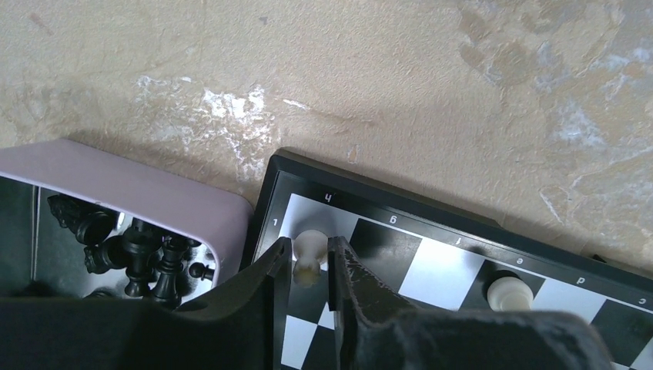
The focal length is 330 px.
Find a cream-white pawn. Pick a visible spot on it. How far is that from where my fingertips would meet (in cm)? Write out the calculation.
Where the fingertips would meet: pixel (314, 244), depth ≈ 14.8 cm
Cream-white pawn: pixel (309, 244), depth ≈ 14.8 cm
Forward = object depth - fingertip depth = 14.8 - 14.8 = 0.0 cm
Right of the fingertips ≈ -0.2 cm
Down from the fingertips ≈ 0.0 cm
Straight-line distance = √(forward² + right² + down²) = √(0.0² + (-0.2)² + 0.0²) = 0.2 cm
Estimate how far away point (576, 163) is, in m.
0.156
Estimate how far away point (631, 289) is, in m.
0.155
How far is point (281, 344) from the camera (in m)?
0.113
